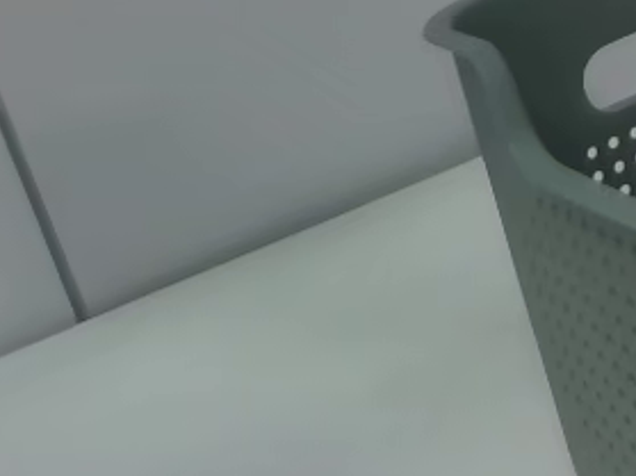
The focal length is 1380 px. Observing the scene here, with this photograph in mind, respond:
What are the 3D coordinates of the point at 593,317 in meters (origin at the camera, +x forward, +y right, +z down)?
(0.447, 0.088, 0.026)

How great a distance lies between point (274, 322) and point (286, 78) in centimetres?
18.0

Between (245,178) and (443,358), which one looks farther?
(245,178)

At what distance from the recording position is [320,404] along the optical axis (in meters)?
0.668

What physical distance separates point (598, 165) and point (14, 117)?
15.84 inches

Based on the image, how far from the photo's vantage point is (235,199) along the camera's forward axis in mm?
889

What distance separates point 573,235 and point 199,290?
1.451 ft

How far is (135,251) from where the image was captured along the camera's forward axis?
877mm

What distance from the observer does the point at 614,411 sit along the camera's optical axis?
0.466m

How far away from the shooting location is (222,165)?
87.9cm

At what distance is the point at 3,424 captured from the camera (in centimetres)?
75.5

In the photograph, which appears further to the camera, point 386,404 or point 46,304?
point 46,304

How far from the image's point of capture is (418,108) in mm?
912

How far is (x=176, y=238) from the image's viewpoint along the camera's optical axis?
2.900 feet

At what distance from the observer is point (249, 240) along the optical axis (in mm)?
899

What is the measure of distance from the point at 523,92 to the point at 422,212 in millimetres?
329

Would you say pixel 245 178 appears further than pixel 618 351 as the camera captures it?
Yes

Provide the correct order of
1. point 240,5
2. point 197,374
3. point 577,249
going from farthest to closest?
point 240,5 > point 197,374 > point 577,249

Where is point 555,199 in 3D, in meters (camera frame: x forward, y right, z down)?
(0.421, 0.071, -0.012)

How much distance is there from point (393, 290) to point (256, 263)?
125 millimetres

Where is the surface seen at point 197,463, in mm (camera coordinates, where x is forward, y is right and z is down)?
(651, -57, 107)

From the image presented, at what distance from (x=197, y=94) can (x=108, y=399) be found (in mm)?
216

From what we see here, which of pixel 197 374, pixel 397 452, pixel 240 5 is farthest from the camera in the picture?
pixel 240 5
